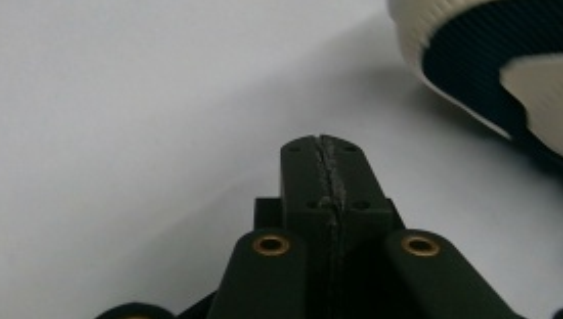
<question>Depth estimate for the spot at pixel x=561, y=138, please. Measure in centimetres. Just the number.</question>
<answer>13.4</answer>
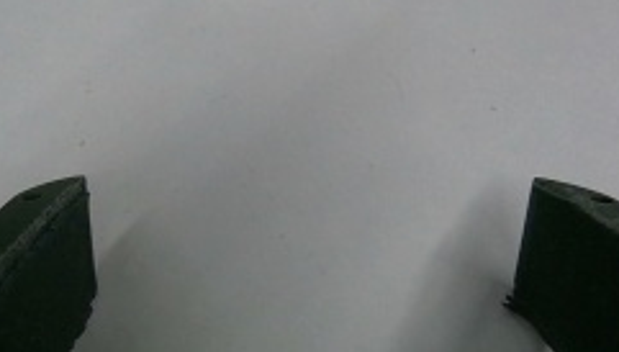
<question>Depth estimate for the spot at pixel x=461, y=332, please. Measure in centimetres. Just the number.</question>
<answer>11.0</answer>
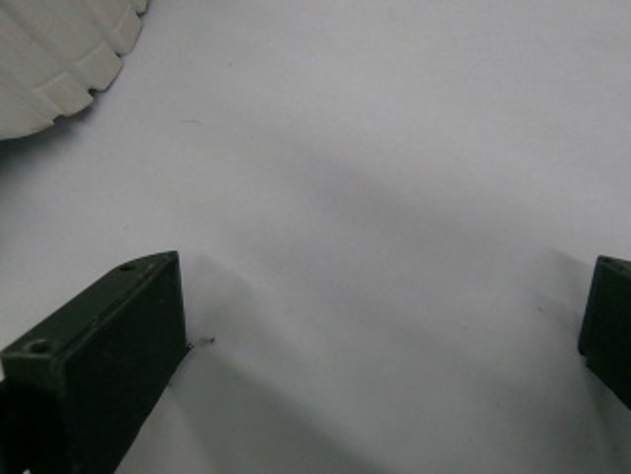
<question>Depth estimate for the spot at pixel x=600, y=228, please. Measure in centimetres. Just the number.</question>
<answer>11.0</answer>
